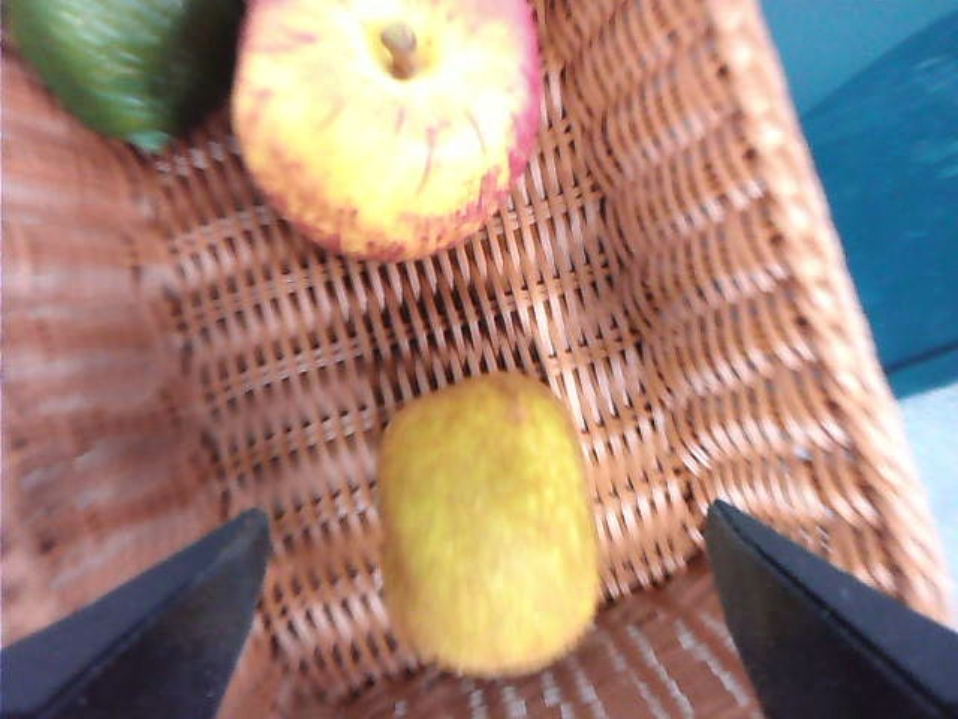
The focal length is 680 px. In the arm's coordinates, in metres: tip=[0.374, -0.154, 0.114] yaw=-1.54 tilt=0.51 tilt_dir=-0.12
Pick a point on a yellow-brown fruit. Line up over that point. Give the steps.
Yellow-brown fruit: at (481, 508)
Going straight down, the gripper lands at: (485, 513)
Offset right in the picture ≈ -0.001 m
Offset up in the picture ≈ 0.001 m
Picture right, in the arm's axes = (cos(yaw), sin(yaw)) = (cos(-1.54), sin(-1.54)) = (0.031, -1.000)
Picture up, in the arm's axes = (-sin(yaw), cos(yaw)) = (1.000, 0.031)
Move = offset right × picture right + offset up × picture up = -0.001 × (0.031, -1.000) + 0.001 × (1.000, 0.031) = (0.001, 0.001) m
Target = tip + move = (0.374, -0.154) + (0.001, 0.001) = (0.375, -0.153) m
Length of the move = √(0.001² + 0.001²) = 0.001 m
Lined up before moving (within 0.02 m)? 0.001 < 0.02, so yes
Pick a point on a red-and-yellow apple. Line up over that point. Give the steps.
Red-and-yellow apple: at (385, 119)
Going straight down, the gripper lands at: (485, 513)
Offset right in the picture ≈ -0.022 m
Offset up in the picture ≈ 0.080 m
Picture right, in the arm's axes = (cos(yaw), sin(yaw)) = (cos(-1.54), sin(-1.54)) = (0.031, -1.000)
Picture up, in the arm's axes = (-sin(yaw), cos(yaw)) = (1.000, 0.031)
Move = offset right × picture right + offset up × picture up = -0.022 × (0.031, -1.000) + 0.080 × (1.000, 0.031) = (0.079, 0.024) m
Target = tip + move = (0.374, -0.154) + (0.079, 0.024) = (0.453, -0.130) m
Length of the move = √(0.079² + 0.024²) = 0.083 m
Lined up before moving (within 0.02 m)? 0.083 ≥ 0.02, so no
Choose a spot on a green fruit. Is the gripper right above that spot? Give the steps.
Green fruit: at (114, 62)
Going straight down, the gripper lands at: (485, 513)
Offset right in the picture ≈ -0.085 m
Offset up in the picture ≈ 0.104 m
Picture right, in the arm's axes = (cos(yaw), sin(yaw)) = (cos(-1.54), sin(-1.54)) = (0.031, -1.000)
Picture up, in the arm's axes = (-sin(yaw), cos(yaw)) = (1.000, 0.031)
Move = offset right × picture right + offset up × picture up = -0.085 × (0.031, -1.000) + 0.104 × (1.000, 0.031) = (0.101, 0.088) m
Target = tip + move = (0.374, -0.154) + (0.101, 0.088) = (0.475, -0.066) m
Length of the move = √(0.101² + 0.088²) = 0.134 m
Lined up (within 0.02 m)? 0.134 ≥ 0.02, so no
